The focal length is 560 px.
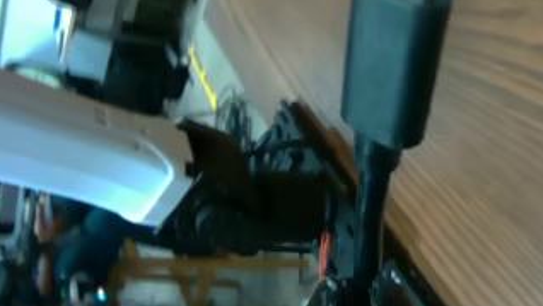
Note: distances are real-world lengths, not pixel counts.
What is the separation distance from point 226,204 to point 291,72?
0.263 meters

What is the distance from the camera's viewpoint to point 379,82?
0.276ft

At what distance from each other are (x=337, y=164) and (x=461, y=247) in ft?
0.549

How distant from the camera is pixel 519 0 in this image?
1.124 ft

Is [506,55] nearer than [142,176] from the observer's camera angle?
Yes

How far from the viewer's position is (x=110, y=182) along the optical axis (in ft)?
1.272

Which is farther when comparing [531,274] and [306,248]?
[306,248]

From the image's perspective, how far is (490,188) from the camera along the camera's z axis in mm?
357

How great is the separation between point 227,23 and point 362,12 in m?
0.792

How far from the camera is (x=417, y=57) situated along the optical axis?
80 mm

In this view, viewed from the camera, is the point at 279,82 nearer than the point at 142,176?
No

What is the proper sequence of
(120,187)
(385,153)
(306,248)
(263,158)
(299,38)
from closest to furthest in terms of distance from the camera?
(385,153) < (120,187) < (306,248) < (263,158) < (299,38)

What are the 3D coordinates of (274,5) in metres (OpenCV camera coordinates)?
(0.004, -0.187, 0.703)

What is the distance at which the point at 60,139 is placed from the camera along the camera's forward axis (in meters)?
0.360

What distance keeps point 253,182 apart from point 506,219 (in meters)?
0.194

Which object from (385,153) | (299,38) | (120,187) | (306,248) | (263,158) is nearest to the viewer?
(385,153)

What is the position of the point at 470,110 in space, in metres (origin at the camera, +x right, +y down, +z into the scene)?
(0.142, -0.030, 0.378)

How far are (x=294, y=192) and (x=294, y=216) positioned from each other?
20 millimetres

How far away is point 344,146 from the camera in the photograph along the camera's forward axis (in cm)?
52.6

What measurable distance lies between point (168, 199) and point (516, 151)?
0.780ft

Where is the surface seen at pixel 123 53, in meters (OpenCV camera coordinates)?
(-1.048, -0.729, 4.244)

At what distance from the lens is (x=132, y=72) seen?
13.898 feet

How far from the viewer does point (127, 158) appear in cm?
38.2
